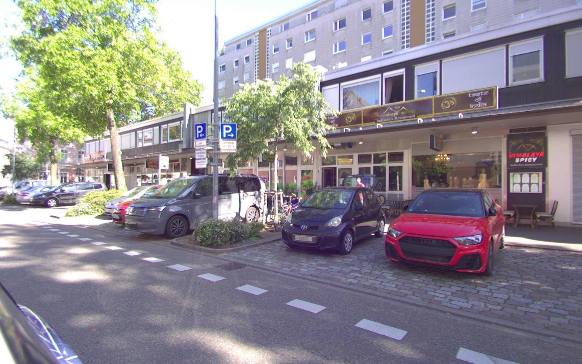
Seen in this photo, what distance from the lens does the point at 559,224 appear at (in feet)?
30.8

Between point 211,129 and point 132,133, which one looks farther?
point 132,133

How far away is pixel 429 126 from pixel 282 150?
8777 mm

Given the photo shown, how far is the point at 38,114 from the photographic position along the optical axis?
913 inches

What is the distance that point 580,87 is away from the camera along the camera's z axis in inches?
392

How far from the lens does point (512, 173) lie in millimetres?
10962

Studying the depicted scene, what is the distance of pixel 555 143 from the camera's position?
33.7 ft

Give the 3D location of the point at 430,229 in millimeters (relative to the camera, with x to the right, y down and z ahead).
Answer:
(2473, 805, 5192)

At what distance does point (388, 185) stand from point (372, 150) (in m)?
1.77

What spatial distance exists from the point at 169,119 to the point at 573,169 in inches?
999

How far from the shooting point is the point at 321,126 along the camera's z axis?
10494mm

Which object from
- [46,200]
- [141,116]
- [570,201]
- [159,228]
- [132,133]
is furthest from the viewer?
[141,116]

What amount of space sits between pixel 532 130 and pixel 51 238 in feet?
52.9

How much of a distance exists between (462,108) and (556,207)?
451 cm

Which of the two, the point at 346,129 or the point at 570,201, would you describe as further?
the point at 346,129

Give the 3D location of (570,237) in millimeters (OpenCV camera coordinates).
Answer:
(7424, 1435, 7895)

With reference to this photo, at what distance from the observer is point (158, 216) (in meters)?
8.48

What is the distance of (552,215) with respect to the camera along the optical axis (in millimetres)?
9391

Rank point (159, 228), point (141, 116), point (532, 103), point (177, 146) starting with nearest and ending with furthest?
point (159, 228)
point (532, 103)
point (177, 146)
point (141, 116)

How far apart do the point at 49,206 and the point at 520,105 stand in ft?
88.4

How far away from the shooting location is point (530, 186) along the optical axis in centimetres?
1064

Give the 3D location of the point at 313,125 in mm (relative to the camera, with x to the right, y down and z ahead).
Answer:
(927, -1854, 10338)

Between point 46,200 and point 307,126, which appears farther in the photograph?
point 46,200
